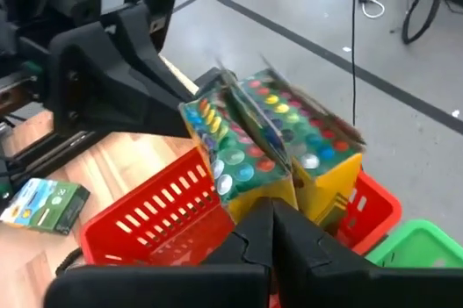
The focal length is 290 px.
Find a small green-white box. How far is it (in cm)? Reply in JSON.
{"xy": [46, 204], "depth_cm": 40.7}
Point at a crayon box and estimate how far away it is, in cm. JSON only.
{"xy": [267, 141], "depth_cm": 11.6}
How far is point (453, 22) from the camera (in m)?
1.704
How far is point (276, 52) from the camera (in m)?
1.891
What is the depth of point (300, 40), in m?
1.911
